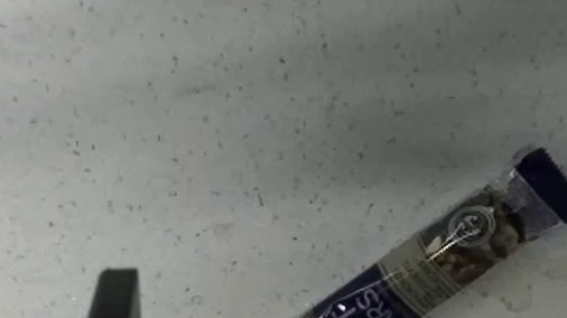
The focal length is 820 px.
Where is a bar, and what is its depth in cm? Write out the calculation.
Location: (419, 279)
Edge pixels: (401, 242), (443, 303)
Apparent size = sqrt((443 - 401)^2 + (303 - 242)^2) = 74 px
Actual size: about 3.4 cm
Depth = focal length * actual size / apparent size = 820 * 3.4 / 74 = 37.7 cm
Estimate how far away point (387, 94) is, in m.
0.35
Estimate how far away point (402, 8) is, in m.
0.33
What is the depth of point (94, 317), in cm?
13.9
